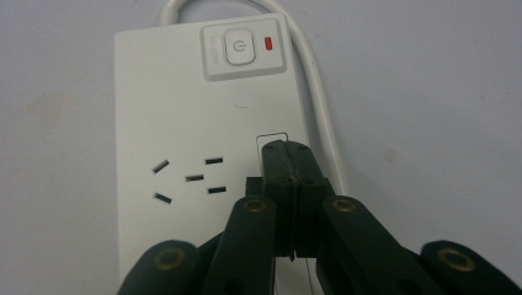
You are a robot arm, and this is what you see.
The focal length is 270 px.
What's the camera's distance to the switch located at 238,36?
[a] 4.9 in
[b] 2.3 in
[a] 4.9 in
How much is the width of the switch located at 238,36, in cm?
1.3 cm
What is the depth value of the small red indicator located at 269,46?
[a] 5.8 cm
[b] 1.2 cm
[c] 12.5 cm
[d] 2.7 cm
[c] 12.5 cm
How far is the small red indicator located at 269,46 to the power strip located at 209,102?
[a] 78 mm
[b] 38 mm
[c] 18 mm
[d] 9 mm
[b] 38 mm
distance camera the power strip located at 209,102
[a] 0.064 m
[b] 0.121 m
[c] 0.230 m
[b] 0.121 m
